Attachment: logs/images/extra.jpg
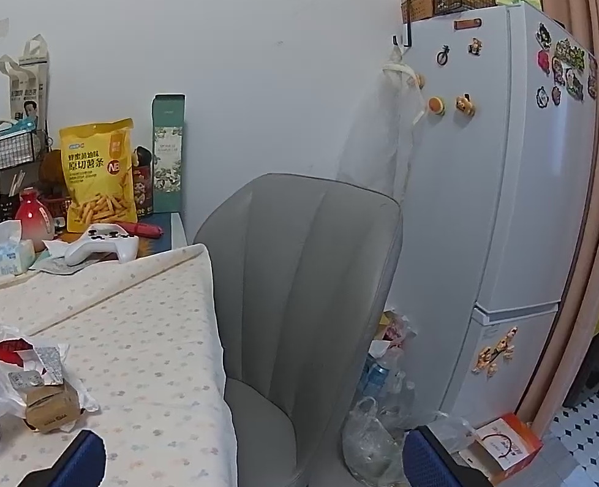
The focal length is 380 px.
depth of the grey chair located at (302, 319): 70.7 centimeters
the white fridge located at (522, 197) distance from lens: 85.9 centimeters
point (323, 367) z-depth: 60.8 centimeters
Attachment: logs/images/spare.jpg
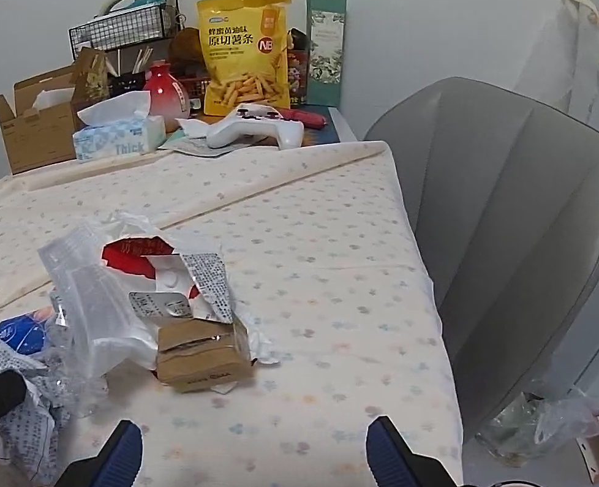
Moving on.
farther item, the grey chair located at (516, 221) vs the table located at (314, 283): the grey chair
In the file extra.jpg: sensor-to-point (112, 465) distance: 24.4 centimeters
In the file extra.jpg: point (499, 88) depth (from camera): 84.2 centimeters
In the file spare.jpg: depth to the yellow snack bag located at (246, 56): 74.7 centimeters
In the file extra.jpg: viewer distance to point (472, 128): 95.9 centimeters
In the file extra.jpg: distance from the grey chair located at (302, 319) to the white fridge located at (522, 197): 66.4 centimeters
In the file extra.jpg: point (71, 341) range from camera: 41.1 centimeters
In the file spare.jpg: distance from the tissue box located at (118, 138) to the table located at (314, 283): 43.7 centimeters
